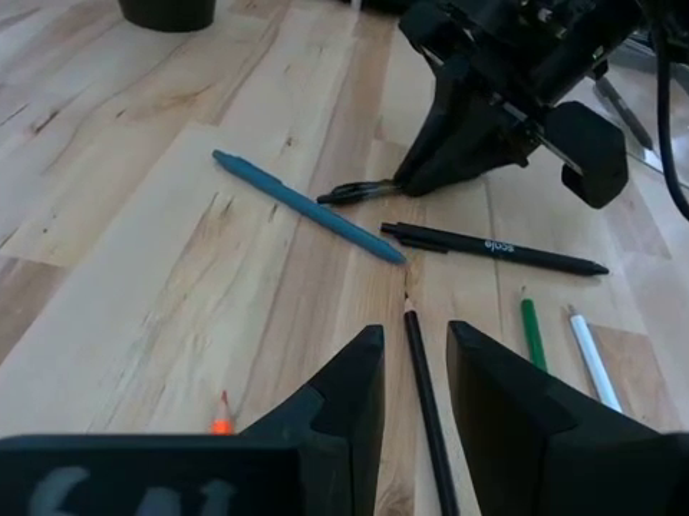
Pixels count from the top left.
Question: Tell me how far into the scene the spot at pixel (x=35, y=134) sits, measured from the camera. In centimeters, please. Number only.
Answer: 30.5

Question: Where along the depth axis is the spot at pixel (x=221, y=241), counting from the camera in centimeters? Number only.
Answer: 26.2

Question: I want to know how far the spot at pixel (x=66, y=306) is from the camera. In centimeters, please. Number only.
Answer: 22.0

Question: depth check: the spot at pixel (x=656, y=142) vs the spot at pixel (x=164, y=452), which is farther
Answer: spot at pixel (x=656, y=142)

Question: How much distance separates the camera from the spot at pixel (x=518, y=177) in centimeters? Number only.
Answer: 35.4

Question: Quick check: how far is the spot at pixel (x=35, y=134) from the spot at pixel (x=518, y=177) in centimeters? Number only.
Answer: 33.6

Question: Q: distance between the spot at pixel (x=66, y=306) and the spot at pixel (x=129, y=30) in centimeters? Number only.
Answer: 31.5

